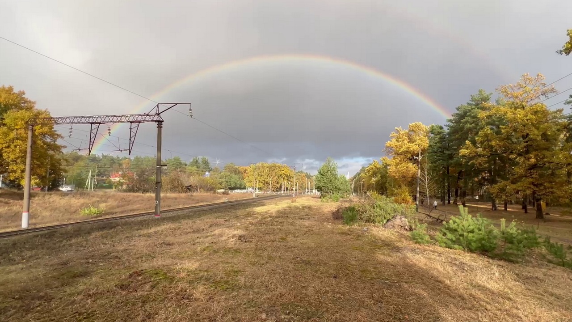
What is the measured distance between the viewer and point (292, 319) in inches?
187

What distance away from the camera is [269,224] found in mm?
17672

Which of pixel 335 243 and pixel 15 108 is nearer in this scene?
pixel 335 243

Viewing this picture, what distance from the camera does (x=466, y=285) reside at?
648cm

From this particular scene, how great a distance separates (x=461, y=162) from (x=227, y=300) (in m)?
41.6

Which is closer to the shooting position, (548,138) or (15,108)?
(548,138)

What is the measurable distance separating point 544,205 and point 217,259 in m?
45.8

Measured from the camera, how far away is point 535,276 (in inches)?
298

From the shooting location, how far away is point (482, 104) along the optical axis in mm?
34688

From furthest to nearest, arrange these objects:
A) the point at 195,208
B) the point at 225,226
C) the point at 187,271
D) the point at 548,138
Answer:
the point at 195,208
the point at 548,138
the point at 225,226
the point at 187,271

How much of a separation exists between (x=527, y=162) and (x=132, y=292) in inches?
1272

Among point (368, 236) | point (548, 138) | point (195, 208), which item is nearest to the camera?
point (368, 236)

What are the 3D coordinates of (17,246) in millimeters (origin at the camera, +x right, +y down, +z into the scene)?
(-11296, 3596, 11727)

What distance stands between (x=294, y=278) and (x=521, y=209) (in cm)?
5267

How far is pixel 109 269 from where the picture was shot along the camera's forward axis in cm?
758

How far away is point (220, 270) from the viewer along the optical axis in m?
7.45

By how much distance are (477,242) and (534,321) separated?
538 centimetres

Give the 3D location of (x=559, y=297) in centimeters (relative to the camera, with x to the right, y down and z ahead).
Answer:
(591, 294, 604)

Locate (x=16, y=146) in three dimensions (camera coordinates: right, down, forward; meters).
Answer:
(-30.23, -1.68, 31.28)

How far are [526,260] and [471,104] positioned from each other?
132ft

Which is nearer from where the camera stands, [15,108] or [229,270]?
[229,270]

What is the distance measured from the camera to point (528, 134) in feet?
85.6

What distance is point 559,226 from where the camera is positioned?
77.7ft
